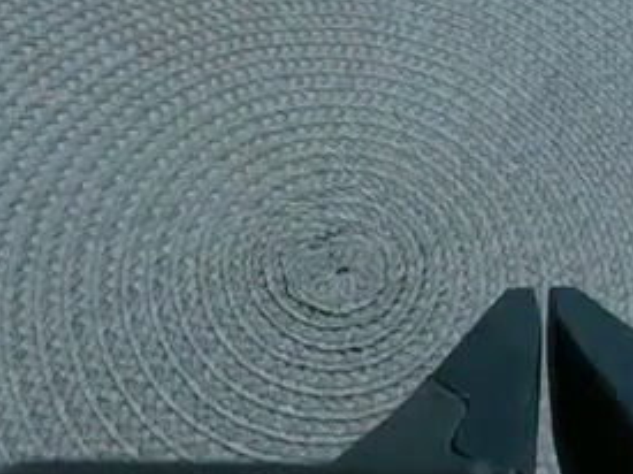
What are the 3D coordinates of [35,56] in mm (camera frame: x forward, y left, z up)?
(201, 68, 45)

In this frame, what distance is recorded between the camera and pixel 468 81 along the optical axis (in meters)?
0.206

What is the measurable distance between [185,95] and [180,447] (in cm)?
8.8

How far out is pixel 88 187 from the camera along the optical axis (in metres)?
0.183

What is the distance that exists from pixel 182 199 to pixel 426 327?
64 millimetres

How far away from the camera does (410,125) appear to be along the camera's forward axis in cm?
19.8

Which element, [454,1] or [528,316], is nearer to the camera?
[528,316]

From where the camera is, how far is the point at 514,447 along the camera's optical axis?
6.1cm

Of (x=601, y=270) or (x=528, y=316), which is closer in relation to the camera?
(x=528, y=316)

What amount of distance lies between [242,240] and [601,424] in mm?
117

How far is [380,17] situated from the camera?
21.6 centimetres

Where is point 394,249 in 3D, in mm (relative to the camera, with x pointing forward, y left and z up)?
(180, -19, -3)

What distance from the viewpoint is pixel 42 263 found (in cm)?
17.4

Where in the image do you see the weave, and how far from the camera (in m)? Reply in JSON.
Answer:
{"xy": [194, 120], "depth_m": 0.193}

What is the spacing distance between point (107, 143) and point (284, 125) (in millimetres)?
41

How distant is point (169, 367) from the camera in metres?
0.164

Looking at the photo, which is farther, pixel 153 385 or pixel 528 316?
pixel 153 385

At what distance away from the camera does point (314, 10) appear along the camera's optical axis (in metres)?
0.216
